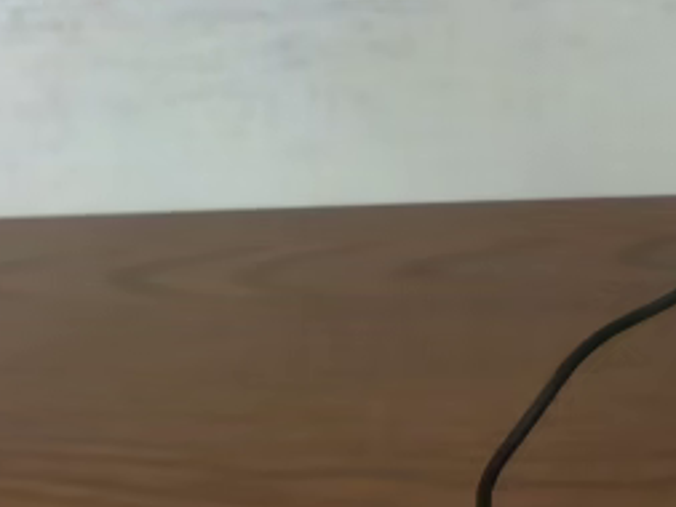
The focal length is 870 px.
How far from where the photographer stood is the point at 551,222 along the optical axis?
566mm

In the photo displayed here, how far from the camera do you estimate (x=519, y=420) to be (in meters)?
0.387

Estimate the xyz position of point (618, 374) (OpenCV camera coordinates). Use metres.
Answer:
(0.135, 0.058, 0.401)

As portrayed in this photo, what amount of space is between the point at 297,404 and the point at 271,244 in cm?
19.8

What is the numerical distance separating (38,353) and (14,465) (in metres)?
0.108

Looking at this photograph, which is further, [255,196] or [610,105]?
[255,196]

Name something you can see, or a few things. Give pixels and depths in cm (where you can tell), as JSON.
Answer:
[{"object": "cable", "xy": [487, 500]}, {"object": "pale wall", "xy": [458, 12], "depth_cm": 56.9}]

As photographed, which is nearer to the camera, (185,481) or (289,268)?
(185,481)

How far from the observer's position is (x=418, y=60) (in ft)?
1.934

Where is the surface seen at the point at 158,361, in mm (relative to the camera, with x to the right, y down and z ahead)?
(-95, 60, 499)

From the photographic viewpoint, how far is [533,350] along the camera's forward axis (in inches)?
17.13

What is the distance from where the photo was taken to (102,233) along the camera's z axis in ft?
2.260

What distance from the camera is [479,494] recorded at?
34.7 cm

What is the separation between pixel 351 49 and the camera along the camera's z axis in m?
0.599

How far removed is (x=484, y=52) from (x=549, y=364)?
0.796 ft

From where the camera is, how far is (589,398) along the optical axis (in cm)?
38.8

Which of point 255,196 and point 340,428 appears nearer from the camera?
point 340,428

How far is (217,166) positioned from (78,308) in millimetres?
148
